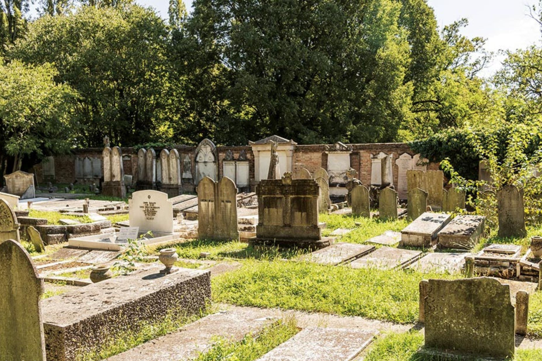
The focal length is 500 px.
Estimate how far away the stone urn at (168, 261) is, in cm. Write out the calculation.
Edges: (167, 248), (167, 274)
True span ≈ 31.2 cm
Span in the image = 274 - 248 = 26 px
Distance = focal length × true span / span in the image = 500 × 31.2 / 26 = 600.0 cm
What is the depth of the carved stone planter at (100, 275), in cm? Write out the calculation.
Edges: (89, 277), (111, 271)
True span ≈ 30.1 cm
Span in the image = √((111 - 89)² + (277 - 271)²) = 23 px
Distance = focal length × true span / span in the image = 500 × 30.1 / 23 = 654.3 cm
